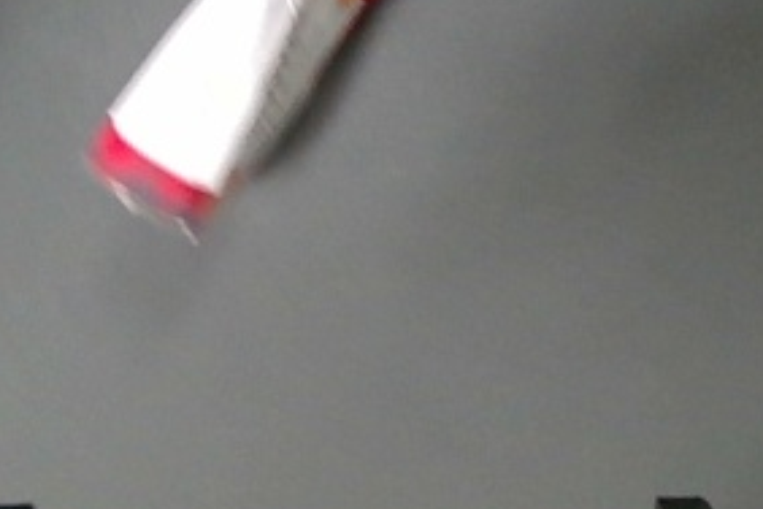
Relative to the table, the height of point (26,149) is 0.0 cm.
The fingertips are 27.3 cm off the table.
